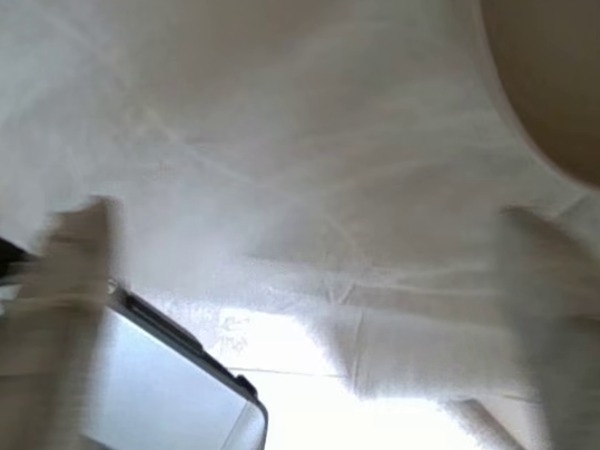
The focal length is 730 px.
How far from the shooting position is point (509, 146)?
27.7 centimetres

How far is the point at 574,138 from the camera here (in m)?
0.261

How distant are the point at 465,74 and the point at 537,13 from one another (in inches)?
1.17

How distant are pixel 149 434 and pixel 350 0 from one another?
15.84 inches

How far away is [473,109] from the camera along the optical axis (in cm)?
26.1

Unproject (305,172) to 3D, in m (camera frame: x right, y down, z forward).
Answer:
(0.002, -0.022, 0.308)

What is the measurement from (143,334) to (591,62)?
33.7cm

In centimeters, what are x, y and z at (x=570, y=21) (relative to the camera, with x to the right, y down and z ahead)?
(9.1, -6.8, 25.5)

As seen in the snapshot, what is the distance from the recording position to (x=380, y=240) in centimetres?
34.7

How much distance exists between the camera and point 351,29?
0.235 metres

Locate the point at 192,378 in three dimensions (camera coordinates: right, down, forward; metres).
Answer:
(-0.082, 0.115, 0.533)

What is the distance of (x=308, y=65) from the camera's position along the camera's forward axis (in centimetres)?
25.3

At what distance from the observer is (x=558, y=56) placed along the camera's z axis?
259mm

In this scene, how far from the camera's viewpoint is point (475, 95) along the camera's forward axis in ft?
0.837

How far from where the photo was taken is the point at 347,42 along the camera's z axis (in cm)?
24.0

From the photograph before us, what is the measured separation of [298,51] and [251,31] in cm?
1.7

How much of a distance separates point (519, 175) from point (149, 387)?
1.071 feet
